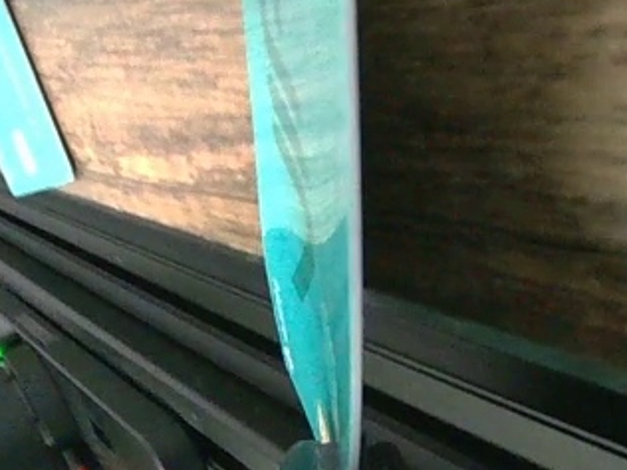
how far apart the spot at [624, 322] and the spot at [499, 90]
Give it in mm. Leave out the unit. 24
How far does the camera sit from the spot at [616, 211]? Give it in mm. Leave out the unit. 65
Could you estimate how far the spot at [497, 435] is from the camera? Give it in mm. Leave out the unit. 111
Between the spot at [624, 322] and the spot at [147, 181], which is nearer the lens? spot at [624, 322]
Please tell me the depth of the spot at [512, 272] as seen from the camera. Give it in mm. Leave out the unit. 78
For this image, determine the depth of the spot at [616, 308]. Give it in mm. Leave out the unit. 69
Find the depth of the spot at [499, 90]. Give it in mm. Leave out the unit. 70
